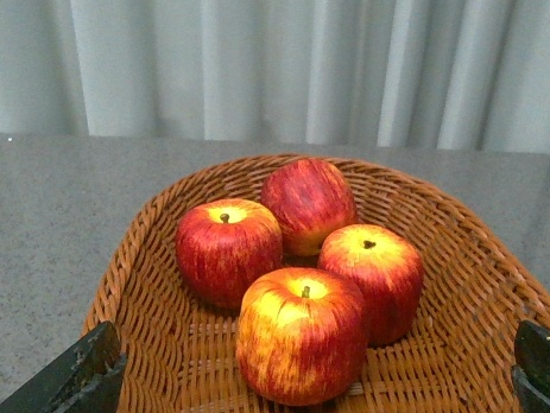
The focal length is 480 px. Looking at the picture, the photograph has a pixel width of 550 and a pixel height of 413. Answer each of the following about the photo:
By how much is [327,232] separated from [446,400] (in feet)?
0.43

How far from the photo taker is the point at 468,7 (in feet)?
1.93

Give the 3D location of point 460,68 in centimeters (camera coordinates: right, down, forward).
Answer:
(23.7, -17.7, 61.8)

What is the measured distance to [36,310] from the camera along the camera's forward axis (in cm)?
33.5

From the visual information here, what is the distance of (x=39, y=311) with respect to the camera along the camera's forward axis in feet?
1.09

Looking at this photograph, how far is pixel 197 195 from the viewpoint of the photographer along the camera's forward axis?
0.38 meters

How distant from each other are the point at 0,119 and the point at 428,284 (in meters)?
0.62

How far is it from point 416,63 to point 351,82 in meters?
0.09

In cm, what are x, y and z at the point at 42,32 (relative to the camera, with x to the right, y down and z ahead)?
(-31.4, -23.4, 64.0)

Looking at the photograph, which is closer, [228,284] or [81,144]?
[228,284]

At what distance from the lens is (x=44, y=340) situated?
308 millimetres

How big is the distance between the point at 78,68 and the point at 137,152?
0.509 ft

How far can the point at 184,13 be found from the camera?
622 mm

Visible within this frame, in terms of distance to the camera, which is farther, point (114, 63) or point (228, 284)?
point (114, 63)

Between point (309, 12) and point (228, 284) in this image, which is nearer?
point (228, 284)

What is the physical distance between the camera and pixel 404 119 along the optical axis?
654 mm

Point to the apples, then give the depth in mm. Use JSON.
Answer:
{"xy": [302, 335], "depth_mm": 224}

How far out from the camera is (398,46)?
0.61m
